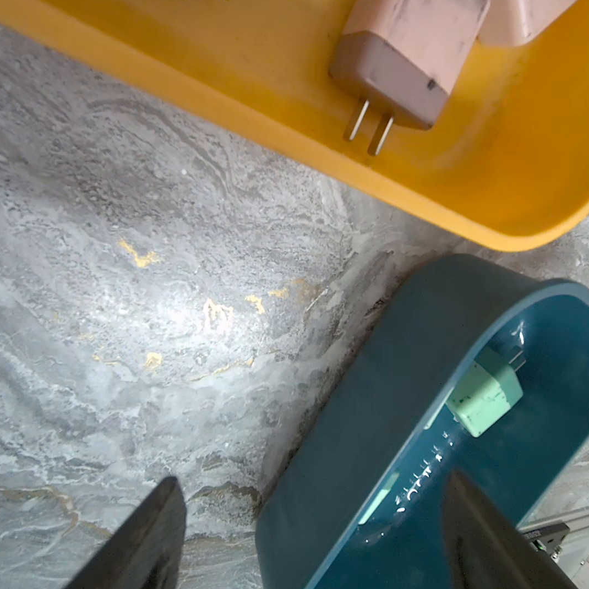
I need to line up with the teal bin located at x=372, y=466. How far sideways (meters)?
0.026 metres right.

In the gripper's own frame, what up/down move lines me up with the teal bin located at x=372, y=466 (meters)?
0.058 metres down.

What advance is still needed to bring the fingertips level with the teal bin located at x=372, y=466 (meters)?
~0.049 metres.

